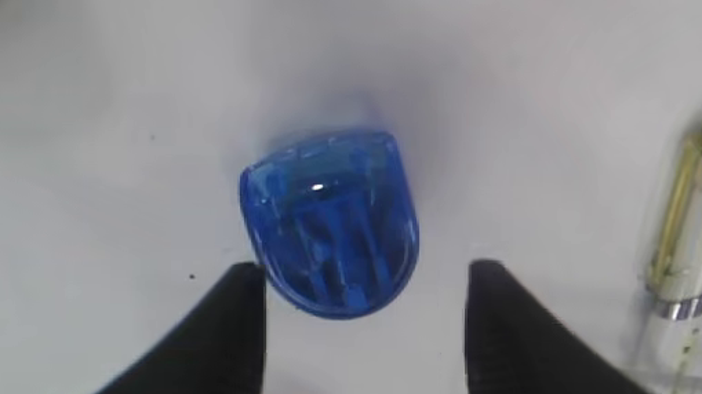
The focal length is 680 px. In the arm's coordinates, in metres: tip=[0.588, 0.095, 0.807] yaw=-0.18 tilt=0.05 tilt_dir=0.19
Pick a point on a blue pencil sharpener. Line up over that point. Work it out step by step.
Blue pencil sharpener: pixel (328, 221)
Going straight down, the gripper lands at: (359, 234)
Offset right in the image ~ -0.007 m
Offset up in the image ~ 0.003 m
Image right, in the arm's axes = (cos(yaw), sin(yaw)) = (cos(-0.18), sin(-0.18)) = (0.984, -0.179)
Image up, in the arm's axes = (-sin(yaw), cos(yaw)) = (0.179, 0.984)
Move = offset right * image right + offset up * image up = -0.007 * (0.984, -0.179) + 0.003 * (0.179, 0.984) = (-0.006, 0.004) m
New position = tip + move = (0.588, 0.095) + (-0.006, 0.004) = (0.582, 0.099) m
Length of the move = sqrt((-0.006)**2 + 0.004**2) = 0.007 m
Lined up already (within 0.02 m)? 0.007 < 0.02, so yes
